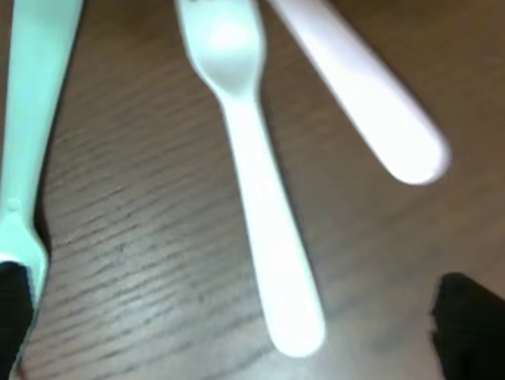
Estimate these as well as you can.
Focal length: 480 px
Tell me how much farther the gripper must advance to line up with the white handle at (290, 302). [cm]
Measured along the approach axis, the fingertips are short of the white handle at (290, 302) by 7.0 cm.
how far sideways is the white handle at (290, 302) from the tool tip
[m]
Relative to the jaws, the side-to-side position of the white handle at (290, 302) is 0.023 m to the right.
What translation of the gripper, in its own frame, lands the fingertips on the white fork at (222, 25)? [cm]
Using the gripper's own axes, the move from the fingertips to the white fork at (222, 25) is 0.3 cm to the left, 3.5 cm up and 9.3 cm forward.
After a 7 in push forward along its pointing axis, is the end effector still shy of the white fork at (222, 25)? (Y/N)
N.
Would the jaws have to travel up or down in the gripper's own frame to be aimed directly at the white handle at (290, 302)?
To aim directly at the white handle at (290, 302), the end effector must shift, in its own frame, down.
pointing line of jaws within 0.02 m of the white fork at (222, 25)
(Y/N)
N.
